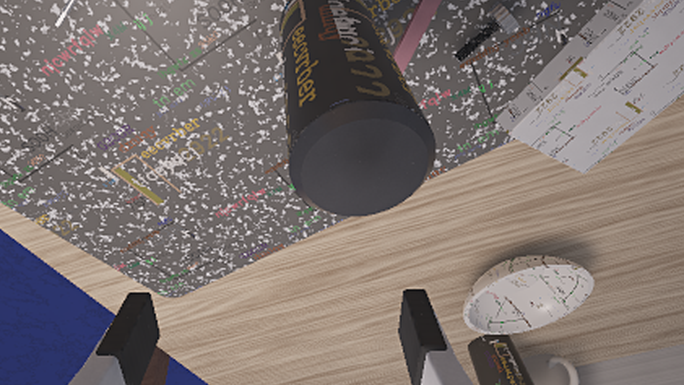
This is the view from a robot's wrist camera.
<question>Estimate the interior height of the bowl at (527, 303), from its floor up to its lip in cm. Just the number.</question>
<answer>3</answer>
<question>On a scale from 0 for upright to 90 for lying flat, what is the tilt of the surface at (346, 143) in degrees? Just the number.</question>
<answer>90</answer>
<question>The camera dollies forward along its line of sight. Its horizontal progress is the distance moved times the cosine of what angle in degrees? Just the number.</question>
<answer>45</answer>
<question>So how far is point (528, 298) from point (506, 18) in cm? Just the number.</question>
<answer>34</answer>
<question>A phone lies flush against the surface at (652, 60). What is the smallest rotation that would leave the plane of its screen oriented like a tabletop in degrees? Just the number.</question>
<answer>0</answer>
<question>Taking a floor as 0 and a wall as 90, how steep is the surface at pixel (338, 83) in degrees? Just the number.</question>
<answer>90</answer>
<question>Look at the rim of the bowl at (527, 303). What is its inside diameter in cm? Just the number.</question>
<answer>12</answer>
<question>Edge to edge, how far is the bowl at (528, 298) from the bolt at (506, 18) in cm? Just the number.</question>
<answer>22</answer>
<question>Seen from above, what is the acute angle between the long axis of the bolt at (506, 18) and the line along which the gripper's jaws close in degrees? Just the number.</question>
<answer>48</answer>
